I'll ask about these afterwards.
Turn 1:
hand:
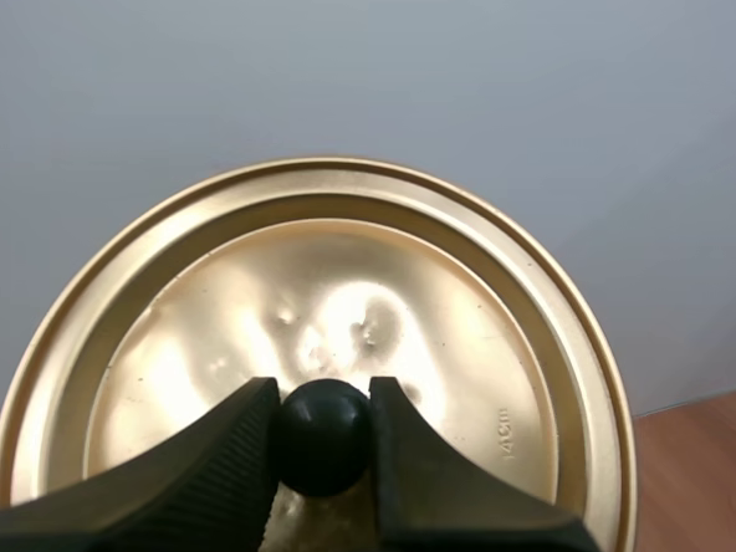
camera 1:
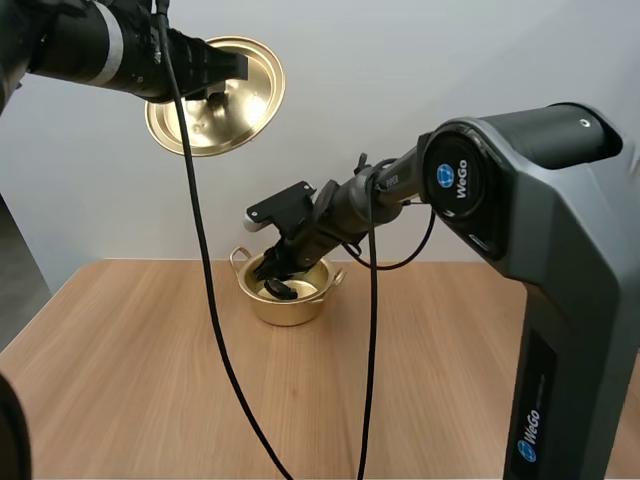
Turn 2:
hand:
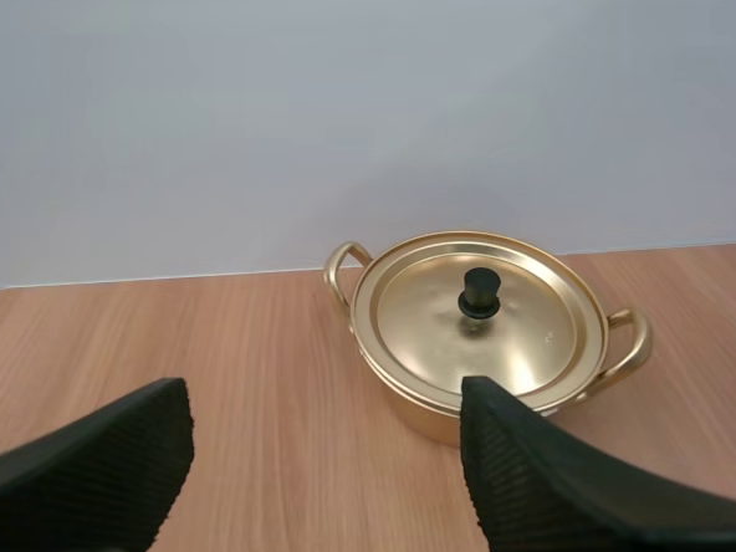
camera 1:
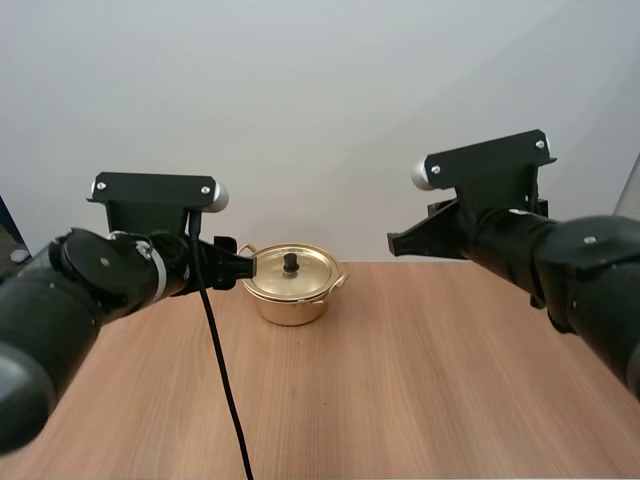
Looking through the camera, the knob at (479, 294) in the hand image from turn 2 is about 30.7 centimeters away.
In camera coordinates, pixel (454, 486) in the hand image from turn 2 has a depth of 31.2 centimeters.
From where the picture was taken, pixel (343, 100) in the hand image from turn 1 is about 31.6 centimeters away.
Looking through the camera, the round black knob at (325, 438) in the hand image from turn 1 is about 11.4 centimeters away.
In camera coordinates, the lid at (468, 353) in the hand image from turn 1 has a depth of 14.4 centimeters.
